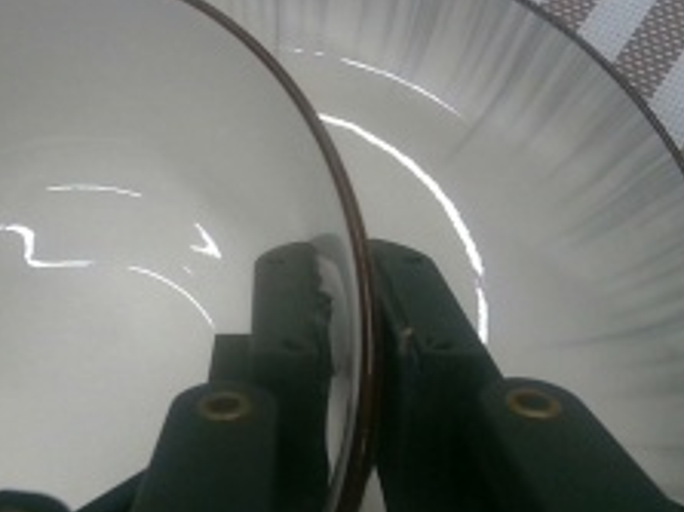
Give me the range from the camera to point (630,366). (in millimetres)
about 121 mm

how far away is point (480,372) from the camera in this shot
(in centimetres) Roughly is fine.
about 8 cm

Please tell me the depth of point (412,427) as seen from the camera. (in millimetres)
about 76 mm

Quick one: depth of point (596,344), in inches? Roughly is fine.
about 5 in

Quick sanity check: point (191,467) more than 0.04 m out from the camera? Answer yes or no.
yes

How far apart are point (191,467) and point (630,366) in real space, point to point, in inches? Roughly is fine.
about 3 in

